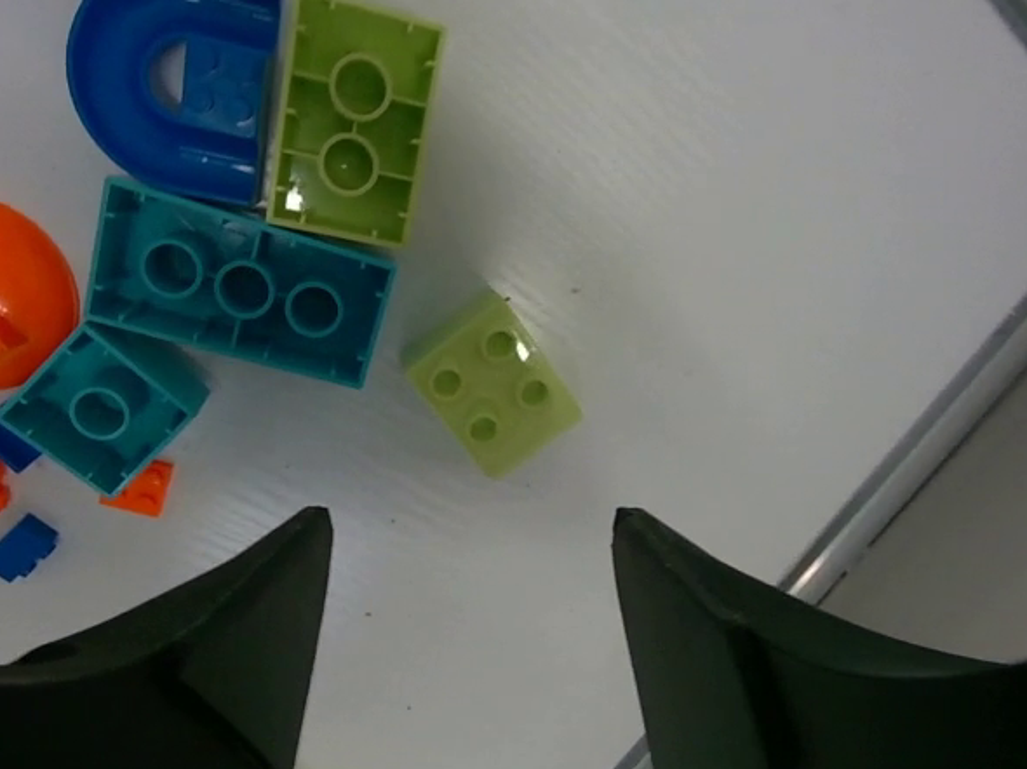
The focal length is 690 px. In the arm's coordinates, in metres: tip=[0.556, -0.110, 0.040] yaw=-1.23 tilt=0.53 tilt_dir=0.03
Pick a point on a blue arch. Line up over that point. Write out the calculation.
Blue arch: pixel (197, 147)
Going straight down, the gripper lands at: (437, 436)
Error right in the image: about -0.053 m
Error up in the image: about 0.078 m
Image right, in the arm's axes = (cos(yaw), sin(yaw)) = (cos(-1.23), sin(-1.23)) = (0.334, -0.942)
Image up, in the arm's axes = (-sin(yaw), cos(yaw)) = (0.942, 0.334)
Move = error right * image right + error up * image up = -0.053 * (0.334, -0.942) + 0.078 * (0.942, 0.334) = (0.056, 0.076) m
Goal = tip + move = (0.556, -0.110) + (0.056, 0.076) = (0.612, -0.034) m
Distance to move = sqrt(0.056^2 + 0.076^2) = 0.094 m
Lined up to begin with (within 0.02 m)? 0.094 >= 0.02, so no
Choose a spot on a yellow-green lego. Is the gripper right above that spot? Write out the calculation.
Yellow-green lego: pixel (479, 369)
Going straight down, the gripper lands at: (437, 436)
Error right in the image: about 0.009 m
Error up in the image: about 0.025 m
Image right, in the arm's axes = (cos(yaw), sin(yaw)) = (cos(-1.23), sin(-1.23)) = (0.334, -0.942)
Image up, in the arm's axes = (-sin(yaw), cos(yaw)) = (0.942, 0.334)
Move = error right * image right + error up * image up = 0.009 * (0.334, -0.942) + 0.025 * (0.942, 0.334) = (0.027, 0.000) m
Goal = tip + move = (0.556, -0.110) + (0.027, 0.000) = (0.583, -0.110) m
Distance to move = sqrt(0.027^2 + 0.000^2) = 0.027 m
Lined up (within 0.02 m)? 0.027 >= 0.02, so no
